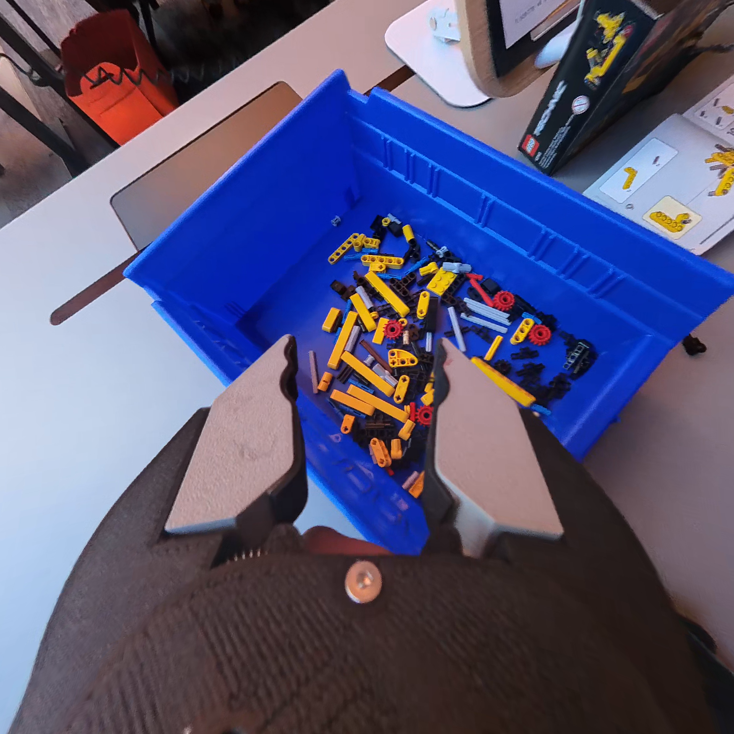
<question>What is the distance between the camera and pixel column 533, row 97 in m? No need to be exact. Use a full sentence.</question>
<answer>The distance between the lens and pixel column 533, row 97 is 0.32 metres.</answer>
<question>What's the distance to pixel column 523, row 105 from the camera position in m? No need to be exact. Use a full sentence.</question>
<answer>The distance between the lens and pixel column 523, row 105 is 0.32 metres.</answer>
<question>Could you work out the distance between the blue bin at pixel column 278, row 190 and pixel column 523, row 105 in m? No need to be exact. Use a full sentence.</question>
<answer>Pixel column 523, row 105 lies at a distance from the blue bin at pixel column 278, row 190 of about 0.27 metres.</answer>
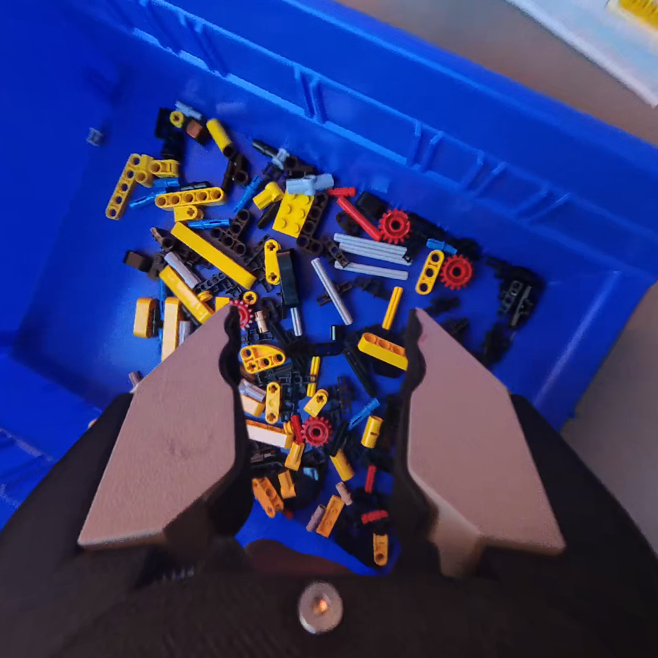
<question>What is the distance between the camera and the blue bin at pixel column 435, row 137 in m? No need to be exact. Use a full sentence.</question>
<answer>The distance between the lens and the blue bin at pixel column 435, row 137 is 0.13 metres.</answer>
<question>What's the distance to pixel column 41, row 181 from the camera position in m? No need to be exact. Use a full sentence.</question>
<answer>The distance between the lens and pixel column 41, row 181 is 0.20 metres.</answer>
<question>Could you work out the distance between the blue bin at pixel column 435, row 137 and pixel column 510, row 464 in m? No need to be exact. Use a full sentence.</question>
<answer>Pixel column 510, row 464 lies at a distance from the blue bin at pixel column 435, row 137 of about 0.11 metres.</answer>
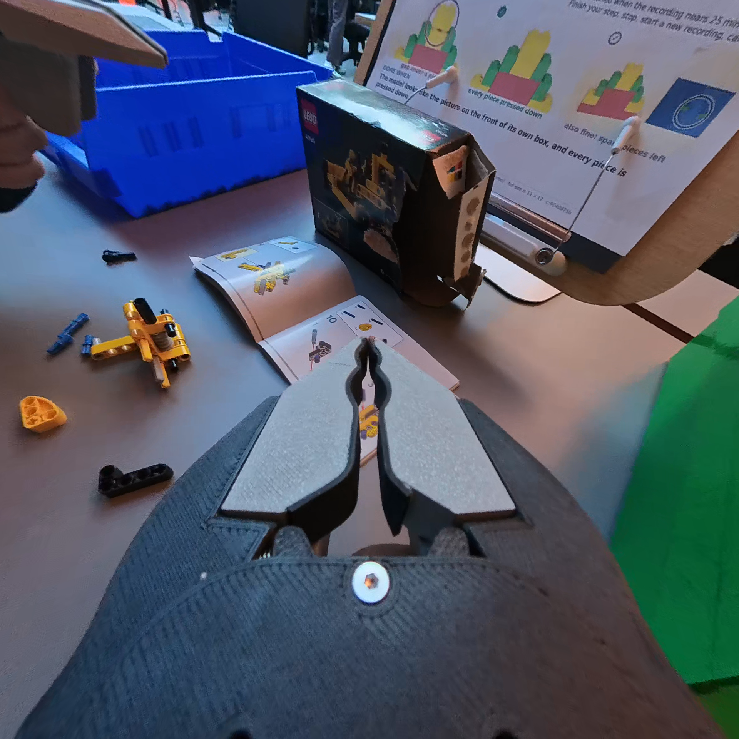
<question>What is the distance between the camera and pixel column 356, row 443 in m? No need to be exact. Use a full sentence.</question>
<answer>The distance between the lens and pixel column 356, row 443 is 0.08 metres.</answer>
<question>What's the distance to the small black pin at pixel column 118, row 256 from the camera position in m? No need to be exact. Use a full sentence.</question>
<answer>The distance between the lens and the small black pin at pixel column 118, row 256 is 0.27 metres.</answer>
<question>Could you work out the distance between the black L-shaped beam at pixel column 134, row 479 and the small black pin at pixel column 118, row 256 in m? No need to be exact. Use a full sentence.</question>
<answer>The small black pin at pixel column 118, row 256 lies at a distance from the black L-shaped beam at pixel column 134, row 479 of about 0.21 metres.</answer>
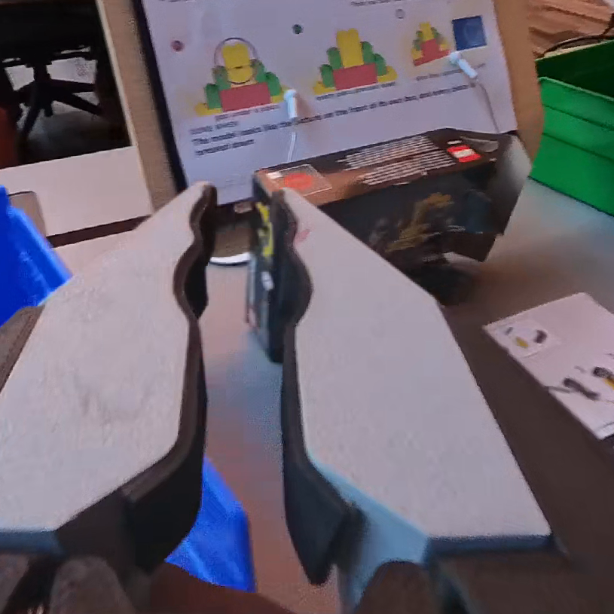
<question>What is the distance between the camera and pixel column 554, row 258 in m? No need to be exact. Use a full sentence.</question>
<answer>The distance between the lens and pixel column 554, row 258 is 0.51 metres.</answer>
<question>What's the distance to pixel column 581, row 502 from the camera position in m? No need to be exact. Use a full sentence.</question>
<answer>The distance between the lens and pixel column 581, row 502 is 0.07 metres.</answer>
<question>Could you work out the distance between pixel column 581, row 502 and pixel column 166, row 195 in m? No need to be exact. Use a full sentence.</question>
<answer>Pixel column 166, row 195 lies at a distance from pixel column 581, row 502 of about 0.34 metres.</answer>
